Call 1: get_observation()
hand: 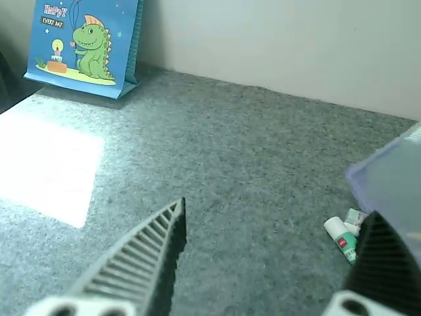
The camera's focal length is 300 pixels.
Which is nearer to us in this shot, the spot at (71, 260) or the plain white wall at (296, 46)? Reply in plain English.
In this photo, of the spot at (71, 260) and the plain white wall at (296, 46), the one closer to the camera is the spot at (71, 260).
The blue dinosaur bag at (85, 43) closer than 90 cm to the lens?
Yes.
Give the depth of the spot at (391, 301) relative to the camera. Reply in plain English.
The camera is separated from the spot at (391, 301) by 7.6 cm.
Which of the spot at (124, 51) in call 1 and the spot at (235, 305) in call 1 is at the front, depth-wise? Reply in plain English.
Of the spot at (124, 51) in call 1 and the spot at (235, 305) in call 1, the camera is closer to the spot at (235, 305) in call 1.
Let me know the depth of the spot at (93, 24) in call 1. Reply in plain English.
The distance from the camera to the spot at (93, 24) in call 1 is 49.8 cm.
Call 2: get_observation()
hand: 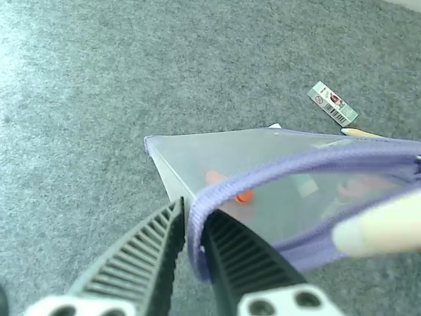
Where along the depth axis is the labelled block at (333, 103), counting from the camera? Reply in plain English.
The estimated depth of the labelled block at (333, 103) from the camera is 35.4 cm.
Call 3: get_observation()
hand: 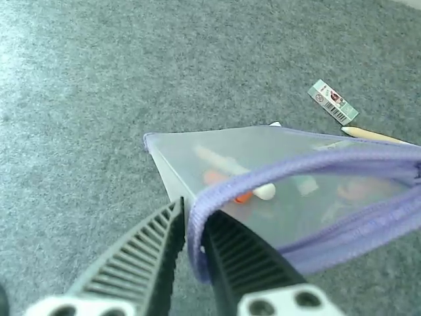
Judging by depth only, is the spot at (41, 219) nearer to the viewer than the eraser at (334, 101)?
Yes.
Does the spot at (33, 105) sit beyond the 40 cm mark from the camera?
No.
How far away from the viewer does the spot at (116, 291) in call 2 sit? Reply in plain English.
The spot at (116, 291) in call 2 lies at roughly 8.3 cm from the camera.
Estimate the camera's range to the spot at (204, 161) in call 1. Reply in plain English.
The estimated depth of the spot at (204, 161) in call 1 from the camera is 41.5 cm.
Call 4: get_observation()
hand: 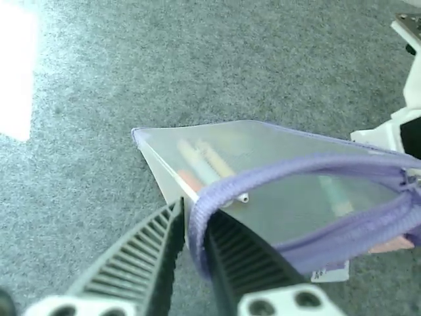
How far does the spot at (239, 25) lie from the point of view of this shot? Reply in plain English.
The distance from the camera to the spot at (239, 25) comes out to 36.7 cm.
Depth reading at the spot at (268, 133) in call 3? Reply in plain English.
The spot at (268, 133) in call 3 appears at a camera distance of 32.4 cm.
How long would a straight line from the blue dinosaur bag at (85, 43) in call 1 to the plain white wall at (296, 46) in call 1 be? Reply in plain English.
The blue dinosaur bag at (85, 43) in call 1 and the plain white wall at (296, 46) in call 1 sit about 35.3 cm from each other.
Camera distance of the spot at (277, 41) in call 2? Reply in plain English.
As far as I can tell, the spot at (277, 41) in call 2 is 37.7 cm from the camera.
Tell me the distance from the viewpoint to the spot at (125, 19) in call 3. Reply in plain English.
The camera is separated from the spot at (125, 19) in call 3 by 34.8 cm.
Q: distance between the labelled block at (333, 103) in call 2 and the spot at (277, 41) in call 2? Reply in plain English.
The actual distance between the labelled block at (333, 103) in call 2 and the spot at (277, 41) in call 2 is close to 10.5 cm.
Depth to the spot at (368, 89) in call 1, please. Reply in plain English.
The spot at (368, 89) in call 1 has a depth from the camera of 49.3 cm.
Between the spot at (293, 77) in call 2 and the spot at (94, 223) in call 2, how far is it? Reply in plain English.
distance from the spot at (94, 223) in call 2 to the spot at (293, 77) in call 2 is roughly 27.4 cm
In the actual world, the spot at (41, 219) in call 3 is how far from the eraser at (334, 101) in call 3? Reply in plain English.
The distance from the spot at (41, 219) in call 3 to the eraser at (334, 101) in call 3 is 33.2 cm.
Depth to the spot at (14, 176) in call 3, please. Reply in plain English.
The camera is separated from the spot at (14, 176) in call 3 by 27.0 cm.
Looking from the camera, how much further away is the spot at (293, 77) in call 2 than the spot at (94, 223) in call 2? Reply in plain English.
The extra depth of the spot at (293, 77) in call 2 over the spot at (94, 223) in call 2 is 9.3 cm.
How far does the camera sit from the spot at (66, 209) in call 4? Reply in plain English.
In camera coordinates, the spot at (66, 209) in call 4 has a depth of 27.4 cm.
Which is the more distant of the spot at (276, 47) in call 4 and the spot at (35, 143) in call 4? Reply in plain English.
Between the spot at (276, 47) in call 4 and the spot at (35, 143) in call 4, the greater distance from the camera belongs to the spot at (276, 47) in call 4.
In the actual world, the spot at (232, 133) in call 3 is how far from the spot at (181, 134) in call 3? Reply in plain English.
The spot at (232, 133) in call 3 and the spot at (181, 134) in call 3 sit about 5.4 cm from each other.
